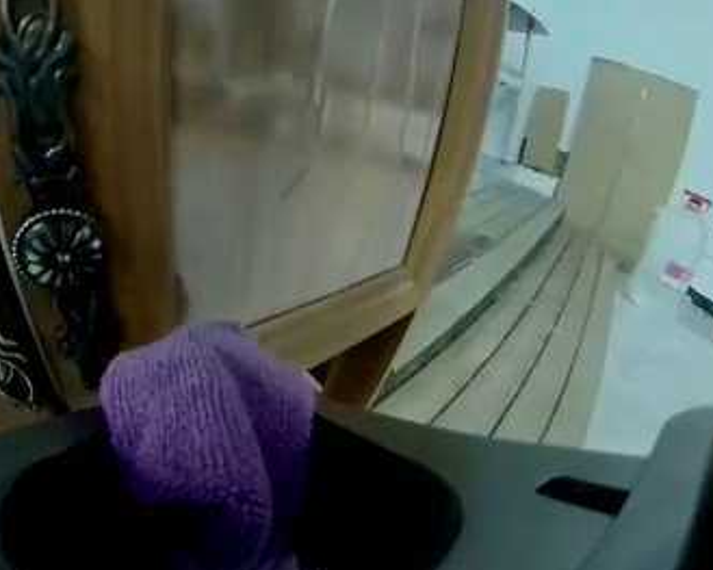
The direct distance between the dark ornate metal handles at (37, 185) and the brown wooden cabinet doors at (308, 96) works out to ten centimetres.
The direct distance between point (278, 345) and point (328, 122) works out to twelve centimetres.
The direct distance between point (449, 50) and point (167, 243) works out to eighteen centimetres.
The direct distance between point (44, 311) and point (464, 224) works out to one hundred fourteen centimetres.
